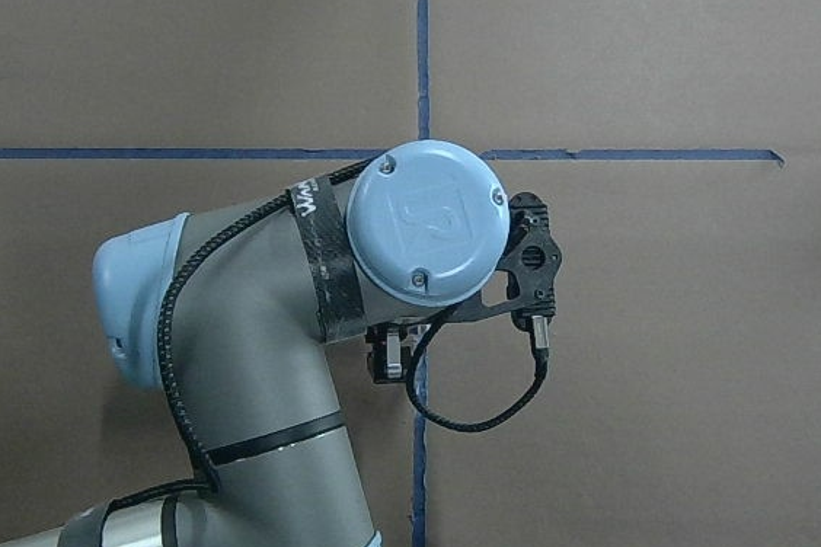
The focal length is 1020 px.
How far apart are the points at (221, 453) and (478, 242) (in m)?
0.149
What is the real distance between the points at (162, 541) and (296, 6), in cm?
61.4
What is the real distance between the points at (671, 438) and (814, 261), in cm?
20.1
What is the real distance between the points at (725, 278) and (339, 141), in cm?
35.4
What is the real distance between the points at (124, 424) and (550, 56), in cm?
49.2
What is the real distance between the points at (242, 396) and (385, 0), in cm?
59.1
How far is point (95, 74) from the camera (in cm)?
92.3
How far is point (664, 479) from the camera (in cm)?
79.6
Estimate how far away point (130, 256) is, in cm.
45.5
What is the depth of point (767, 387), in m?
0.825
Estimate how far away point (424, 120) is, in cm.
91.1
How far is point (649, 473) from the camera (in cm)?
79.8
